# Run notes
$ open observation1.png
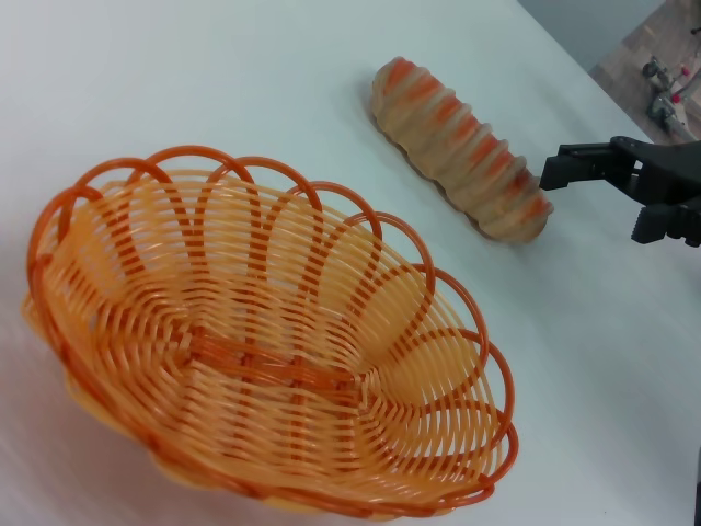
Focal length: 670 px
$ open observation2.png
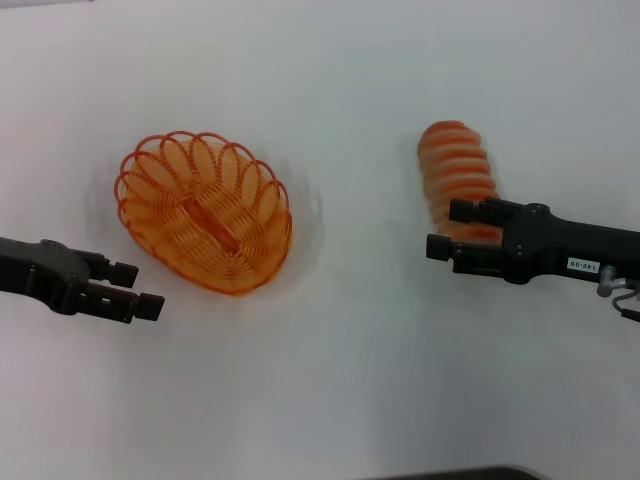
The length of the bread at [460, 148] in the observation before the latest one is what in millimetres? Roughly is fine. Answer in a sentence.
Measured along its longest side, the bread at [460, 148] in the observation before the latest one is about 135 millimeters.
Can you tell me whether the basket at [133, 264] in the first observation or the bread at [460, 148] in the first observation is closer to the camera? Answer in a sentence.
Of the basket at [133, 264] in the first observation and the bread at [460, 148] in the first observation, nearest the camera position is the basket.
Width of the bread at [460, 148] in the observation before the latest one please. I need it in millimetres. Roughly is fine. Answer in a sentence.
The estimated width of the bread at [460, 148] in the observation before the latest one is 45 millimeters.
